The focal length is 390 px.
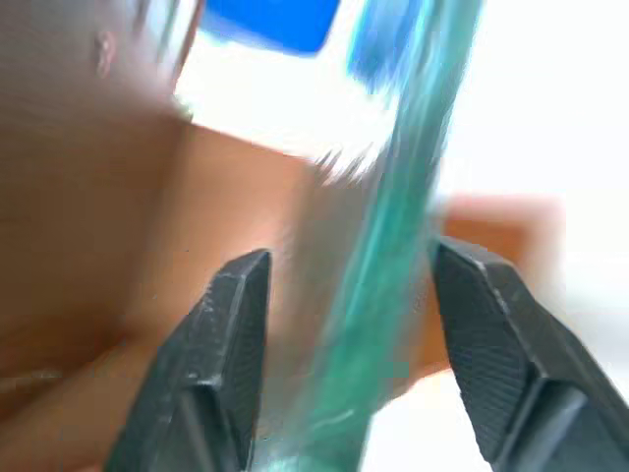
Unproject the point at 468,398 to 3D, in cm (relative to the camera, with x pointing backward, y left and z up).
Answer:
(-7.9, -3.2, -3.3)

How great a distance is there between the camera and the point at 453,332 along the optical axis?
0.283ft

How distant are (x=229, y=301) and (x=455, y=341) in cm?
5.0

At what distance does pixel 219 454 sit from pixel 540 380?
5.4 cm

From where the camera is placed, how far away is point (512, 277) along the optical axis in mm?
75

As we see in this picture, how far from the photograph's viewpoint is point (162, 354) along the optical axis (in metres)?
0.067

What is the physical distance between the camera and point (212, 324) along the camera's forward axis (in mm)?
68

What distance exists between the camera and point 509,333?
0.216 feet

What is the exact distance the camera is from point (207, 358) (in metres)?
0.063

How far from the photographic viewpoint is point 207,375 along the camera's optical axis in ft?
0.198

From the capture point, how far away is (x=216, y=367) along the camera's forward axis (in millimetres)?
61

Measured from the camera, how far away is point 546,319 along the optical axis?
0.220ft

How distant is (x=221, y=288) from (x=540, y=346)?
0.057 meters

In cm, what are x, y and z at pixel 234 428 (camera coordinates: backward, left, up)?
(-6.7, 1.4, -3.3)

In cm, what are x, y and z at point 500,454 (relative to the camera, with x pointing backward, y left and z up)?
(-6.8, -3.3, -3.9)
